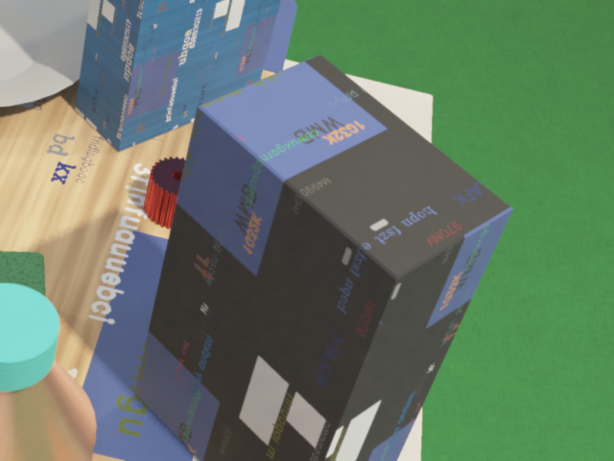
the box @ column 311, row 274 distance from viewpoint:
45 centimeters.
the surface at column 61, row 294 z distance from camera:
60 centimeters.
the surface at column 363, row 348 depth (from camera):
45 centimeters.
